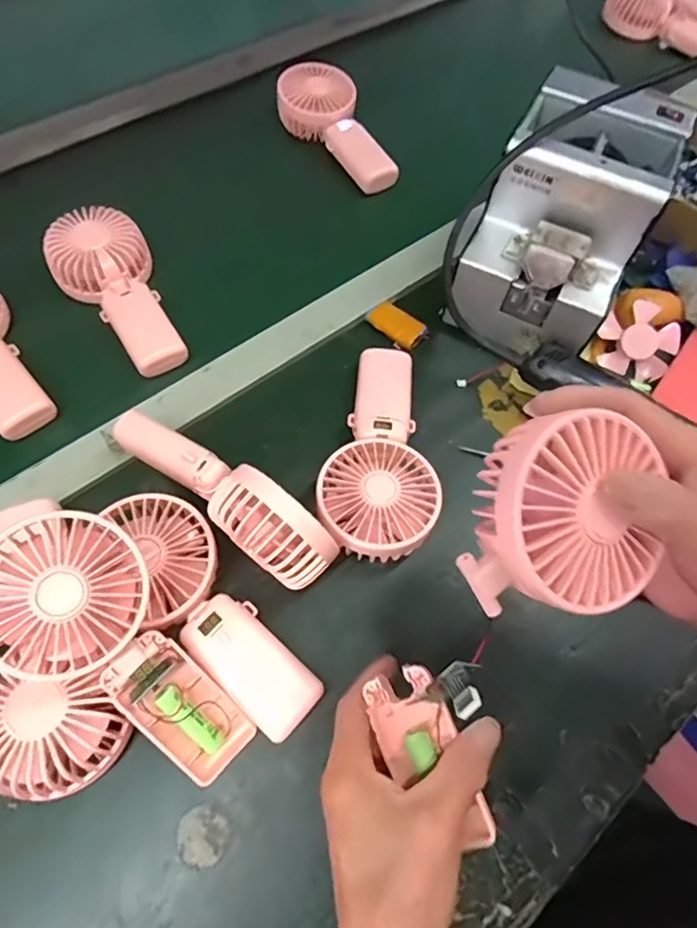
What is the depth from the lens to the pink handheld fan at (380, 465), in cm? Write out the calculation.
Edge pixels: (409, 355), (342, 548)
Physical size parallel to the image plane ≈ 16.2 cm
Size in the image = √((409 - 342)² + (548 - 355)²) = 204 px
Focal length ≈ 540 px
Distance = focal length × physical size / size in the image = 540 × 16.2 / 204 = 42.9 cm
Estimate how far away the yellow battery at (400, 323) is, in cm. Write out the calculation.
Edge pixels: (374, 307), (418, 343)
Physical size parallel to the image plane ≈ 5.2 cm
Size in the image = √((418 - 374)² + (343 - 307)²) = 57 px
Distance = focal length × physical size / size in the image = 540 × 5.2 / 57 = 49.3 cm
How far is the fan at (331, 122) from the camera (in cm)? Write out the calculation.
Edge pixels: (298, 63), (368, 195)
Physical size parallel to the image plane ≈ 17.1 cm
Size in the image = √((368 - 298)² + (195 - 63)²) = 149 px
Distance = focal length × physical size / size in the image = 540 × 17.1 / 149 = 62.0 cm
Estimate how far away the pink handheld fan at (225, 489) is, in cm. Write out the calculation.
Edge pixels: (133, 409), (323, 572)
Physical size parallel to the image plane ≈ 17.1 cm
Size in the image = √((323 - 133)² + (572 - 409)²) = 250 px
Distance = focal length × physical size / size in the image = 540 × 17.1 / 250 = 36.9 cm
